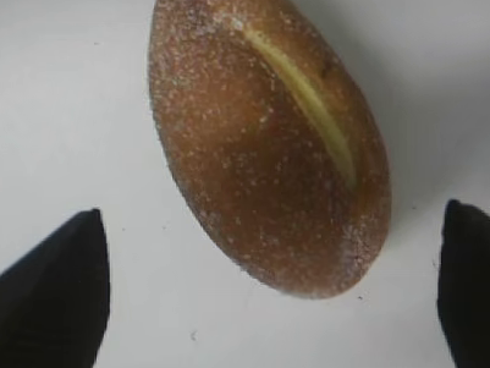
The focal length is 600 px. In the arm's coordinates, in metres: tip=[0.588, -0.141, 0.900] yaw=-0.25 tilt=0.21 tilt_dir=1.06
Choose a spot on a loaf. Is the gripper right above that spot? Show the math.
Loaf: pixel (268, 127)
Going straight down, the gripper lands at: (261, 180)
Error right in the picture ≈ 0.003 m
Error up in the picture ≈ 0.014 m
Picture right, in the arm's axes = (cos(yaw), sin(yaw)) = (cos(-0.25), sin(-0.25)) = (0.969, -0.247)
Picture up, in the arm's axes = (-sin(yaw), cos(yaw)) = (0.247, 0.969)
Move = error right × picture right + error up × picture up = 0.003 × (0.969, -0.247) + 0.014 × (0.247, 0.969) = (0.006, 0.013) m
New position = tip + move = (0.588, -0.141) + (0.006, 0.013) = (0.594, -0.128) m
Length of the move = √(0.006² + 0.013²) = 0.014 m
Lined up (within 0.02 m)? 0.014 < 0.02, so yes
